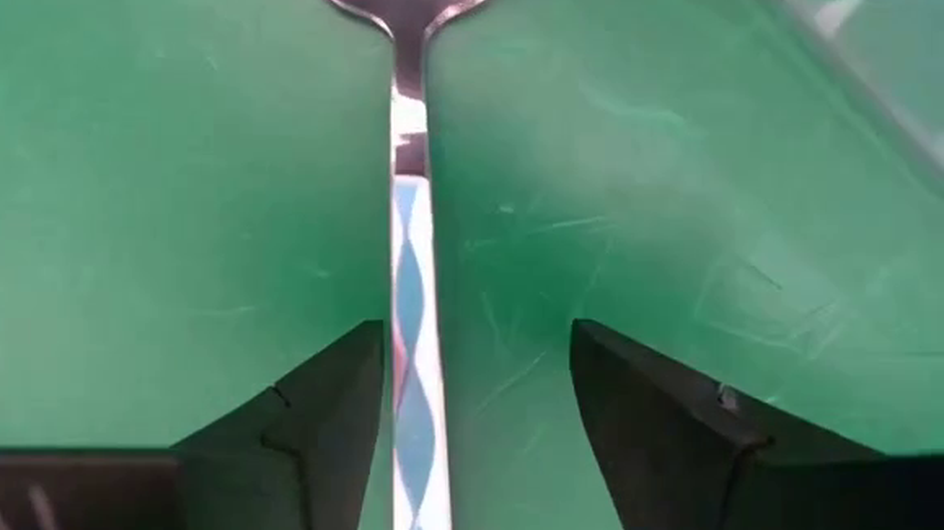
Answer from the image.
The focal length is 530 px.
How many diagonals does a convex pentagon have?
A convex pentagon has five diagonals.
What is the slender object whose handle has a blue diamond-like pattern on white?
It is a metal eating utensil, the head of which is mostly out of view.
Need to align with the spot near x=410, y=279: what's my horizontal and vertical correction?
Left by 0.013 meters / up by 0.014 meters.
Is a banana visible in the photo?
No, there is no banana visible in the photo.
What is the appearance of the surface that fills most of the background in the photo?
It is a green surface with visible scratches and scuff marks.
